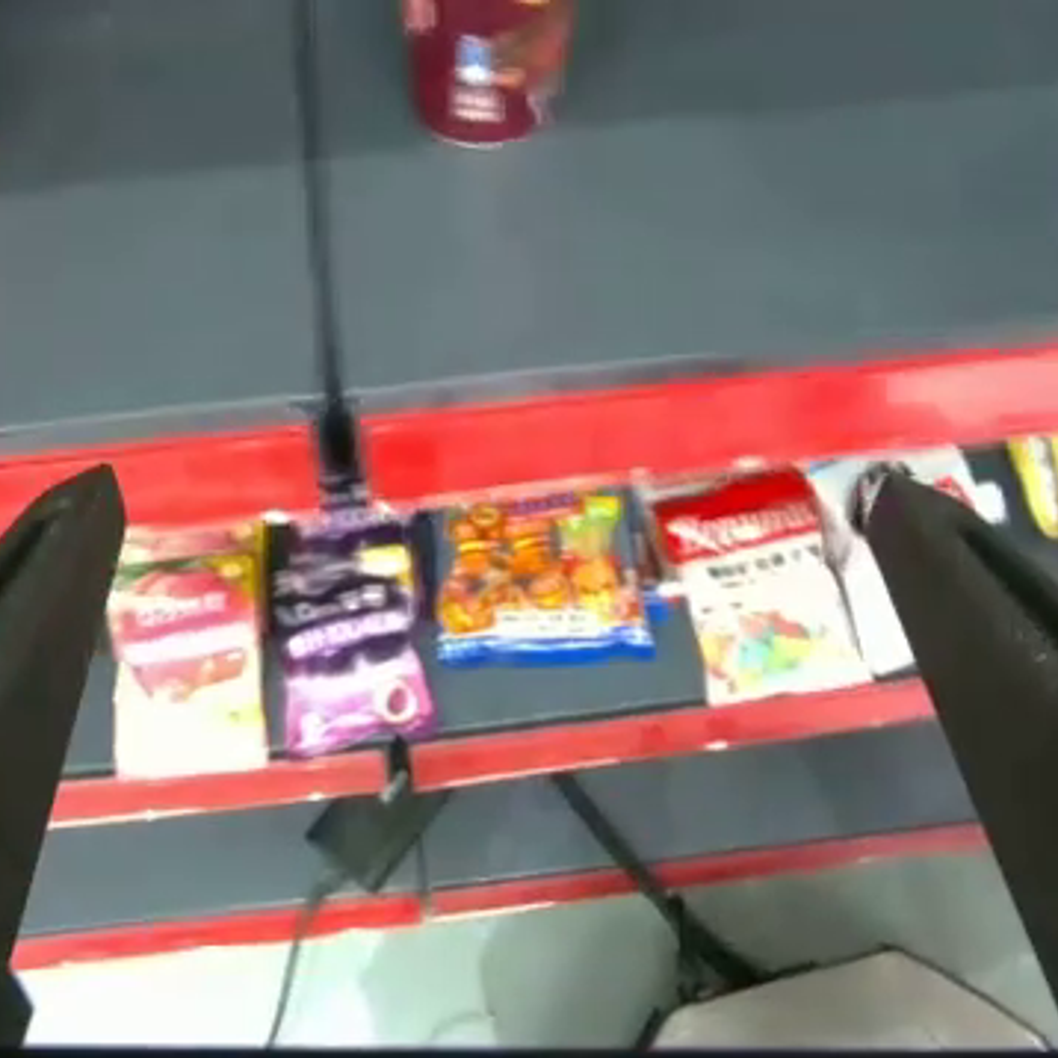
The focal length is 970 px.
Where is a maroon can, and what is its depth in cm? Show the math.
Position in the image: (486, 87)
Edges: (412, 72), (562, 72)
Size in the image = 562 - 412 = 150 px
Real size ≈ 6.3 cm
Depth = focal length · real size / size in the image = 970 · 6.3 / 150 = 40.7 cm
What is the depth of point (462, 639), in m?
0.710
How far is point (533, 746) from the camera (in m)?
0.713
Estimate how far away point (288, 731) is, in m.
0.703
